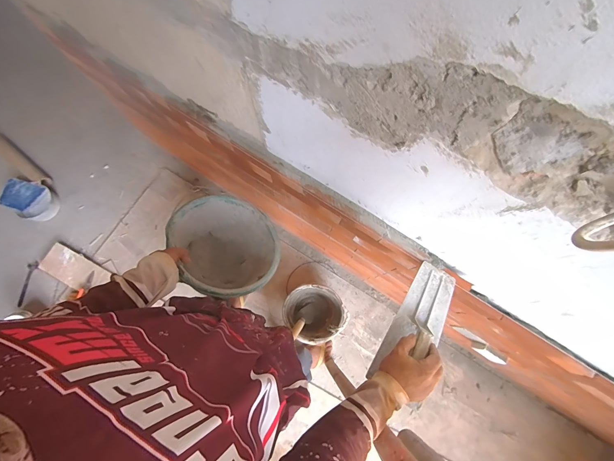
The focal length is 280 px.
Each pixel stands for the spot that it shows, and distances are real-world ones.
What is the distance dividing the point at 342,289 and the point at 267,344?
0.905 meters

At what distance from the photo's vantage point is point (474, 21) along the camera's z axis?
0.771ft

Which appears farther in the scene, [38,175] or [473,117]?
[38,175]

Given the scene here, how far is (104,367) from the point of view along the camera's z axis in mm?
215

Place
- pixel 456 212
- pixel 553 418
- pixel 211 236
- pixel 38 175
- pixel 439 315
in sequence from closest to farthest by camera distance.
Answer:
pixel 456 212 < pixel 439 315 < pixel 211 236 < pixel 553 418 < pixel 38 175

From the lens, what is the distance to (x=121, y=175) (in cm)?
152.3

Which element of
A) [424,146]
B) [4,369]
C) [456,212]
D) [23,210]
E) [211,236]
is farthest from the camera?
[23,210]

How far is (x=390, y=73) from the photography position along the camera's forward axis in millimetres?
328

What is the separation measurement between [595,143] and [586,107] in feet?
0.296

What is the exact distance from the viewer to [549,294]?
54.6 cm

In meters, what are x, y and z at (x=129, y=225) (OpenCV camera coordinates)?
(-0.915, -0.027, 1.450)

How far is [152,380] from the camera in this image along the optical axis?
0.749ft

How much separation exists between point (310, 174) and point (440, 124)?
39.3 centimetres

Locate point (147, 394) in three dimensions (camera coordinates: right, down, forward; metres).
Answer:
(-0.123, 0.126, 0.215)

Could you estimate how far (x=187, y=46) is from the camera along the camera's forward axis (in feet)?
1.734

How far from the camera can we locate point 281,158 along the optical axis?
0.728 metres

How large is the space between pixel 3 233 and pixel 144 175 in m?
0.760

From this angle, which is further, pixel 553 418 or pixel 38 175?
pixel 38 175

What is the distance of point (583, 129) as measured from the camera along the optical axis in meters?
0.295

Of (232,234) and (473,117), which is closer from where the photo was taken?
(473,117)

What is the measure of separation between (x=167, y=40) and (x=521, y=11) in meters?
0.599

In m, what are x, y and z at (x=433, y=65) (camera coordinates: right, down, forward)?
(0.129, -0.168, 0.288)

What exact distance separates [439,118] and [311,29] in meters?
0.189
